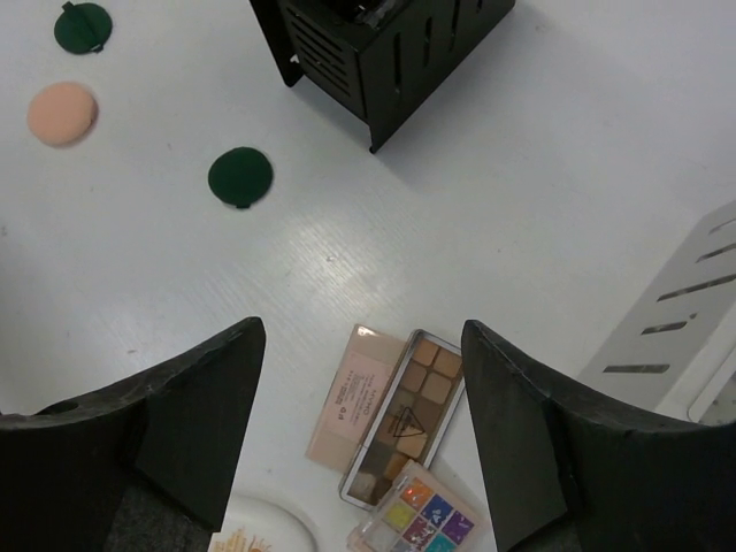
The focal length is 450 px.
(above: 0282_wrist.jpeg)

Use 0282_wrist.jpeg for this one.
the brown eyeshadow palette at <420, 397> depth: 32.3 centimetres
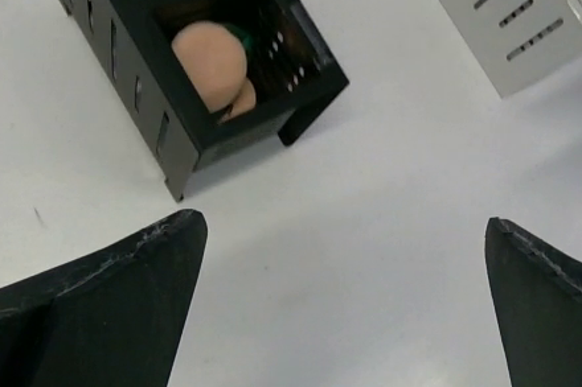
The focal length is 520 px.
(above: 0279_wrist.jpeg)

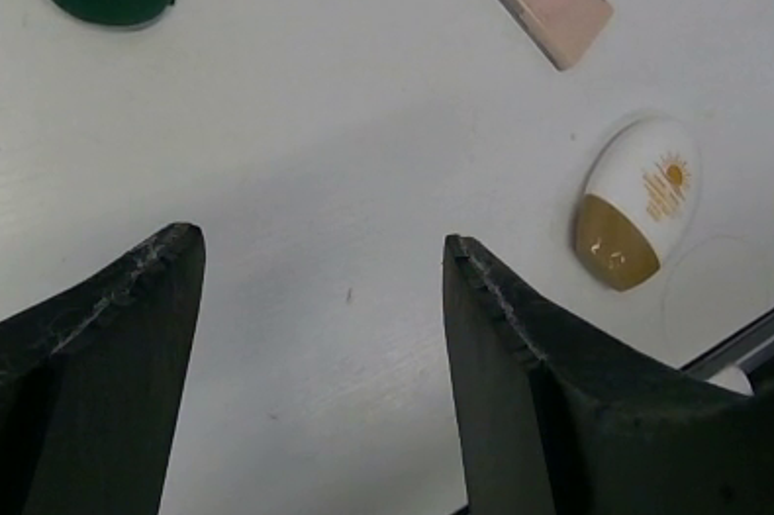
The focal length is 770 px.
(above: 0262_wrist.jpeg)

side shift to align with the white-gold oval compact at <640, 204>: 14.6 centimetres to the right
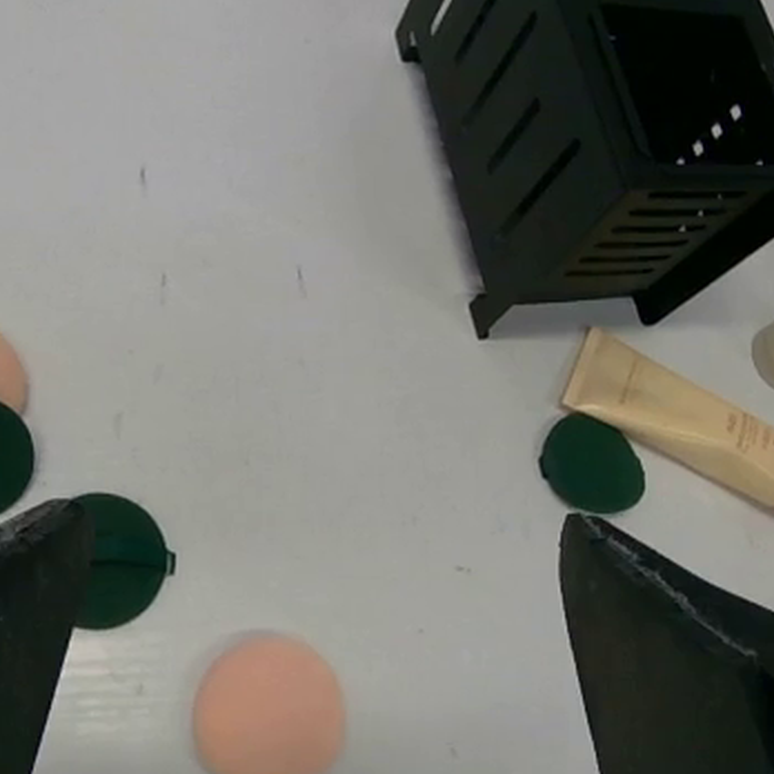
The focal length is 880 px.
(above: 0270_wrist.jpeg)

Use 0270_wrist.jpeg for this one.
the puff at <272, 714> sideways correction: 2.6 centimetres to the left
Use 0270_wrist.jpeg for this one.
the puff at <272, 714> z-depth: 34.0 centimetres
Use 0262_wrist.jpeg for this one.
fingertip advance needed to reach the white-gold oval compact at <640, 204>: 14.1 centimetres
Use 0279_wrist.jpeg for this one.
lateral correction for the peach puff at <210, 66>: Left
